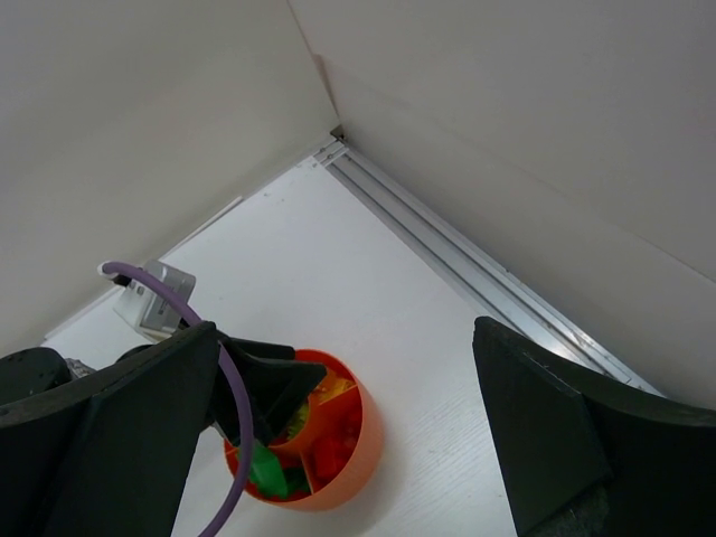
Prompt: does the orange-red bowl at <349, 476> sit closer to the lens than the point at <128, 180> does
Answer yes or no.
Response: Yes

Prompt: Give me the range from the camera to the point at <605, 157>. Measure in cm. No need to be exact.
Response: Roughly 35 centimeters

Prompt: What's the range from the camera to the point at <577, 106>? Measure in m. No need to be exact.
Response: Roughly 0.34 meters

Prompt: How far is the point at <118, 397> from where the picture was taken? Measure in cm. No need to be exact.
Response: Roughly 9 centimeters

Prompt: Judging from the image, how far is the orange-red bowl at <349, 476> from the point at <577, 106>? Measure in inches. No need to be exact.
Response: Roughly 14 inches

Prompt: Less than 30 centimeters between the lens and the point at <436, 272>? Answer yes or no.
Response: No

